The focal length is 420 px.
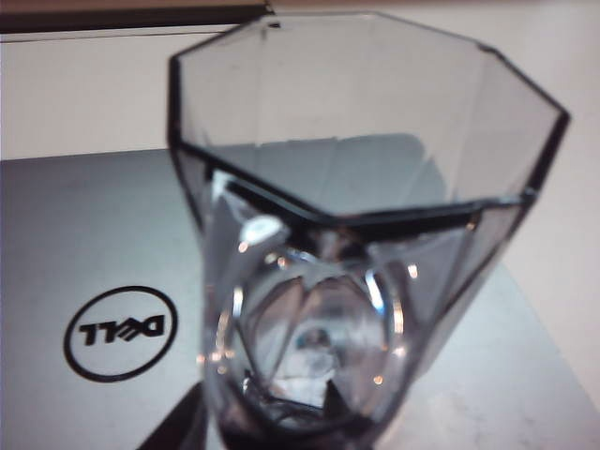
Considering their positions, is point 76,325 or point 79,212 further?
point 79,212

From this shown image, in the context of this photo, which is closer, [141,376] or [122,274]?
[141,376]

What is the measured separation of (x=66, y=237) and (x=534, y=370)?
0.646 ft

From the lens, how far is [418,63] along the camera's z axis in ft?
1.233

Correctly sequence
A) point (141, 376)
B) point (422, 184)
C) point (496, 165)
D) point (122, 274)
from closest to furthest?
1. point (141, 376)
2. point (122, 274)
3. point (422, 184)
4. point (496, 165)

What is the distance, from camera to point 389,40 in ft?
1.332

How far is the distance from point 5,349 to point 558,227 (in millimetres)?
265

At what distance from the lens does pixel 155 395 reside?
5.59 inches

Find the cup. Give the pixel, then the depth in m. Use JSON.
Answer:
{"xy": [366, 187], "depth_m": 0.222}

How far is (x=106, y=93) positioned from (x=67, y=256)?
7.06 inches

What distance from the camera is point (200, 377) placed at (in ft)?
0.482

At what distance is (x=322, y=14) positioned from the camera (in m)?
0.444

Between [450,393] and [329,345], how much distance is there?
44mm

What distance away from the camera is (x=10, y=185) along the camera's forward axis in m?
0.209

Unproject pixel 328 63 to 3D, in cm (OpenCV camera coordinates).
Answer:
(1.8, -14.0, 36.7)

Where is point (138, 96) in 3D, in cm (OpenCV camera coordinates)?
(-12.4, -9.5, 31.4)

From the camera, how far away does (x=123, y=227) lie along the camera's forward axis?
19.3 centimetres

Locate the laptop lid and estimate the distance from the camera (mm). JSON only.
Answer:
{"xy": [76, 216], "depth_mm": 197}

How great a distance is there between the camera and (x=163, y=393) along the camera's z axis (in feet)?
0.468
